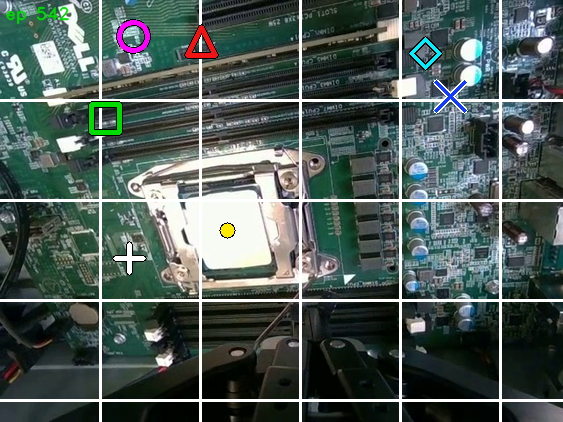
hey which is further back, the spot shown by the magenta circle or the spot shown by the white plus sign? spot shown by the white plus sign
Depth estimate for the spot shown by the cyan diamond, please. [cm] 13.4
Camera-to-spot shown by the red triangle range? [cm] 14.7
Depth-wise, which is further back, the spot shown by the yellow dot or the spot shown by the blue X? spot shown by the yellow dot
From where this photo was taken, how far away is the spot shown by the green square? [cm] 16.4
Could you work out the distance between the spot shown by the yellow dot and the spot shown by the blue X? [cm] 11.8
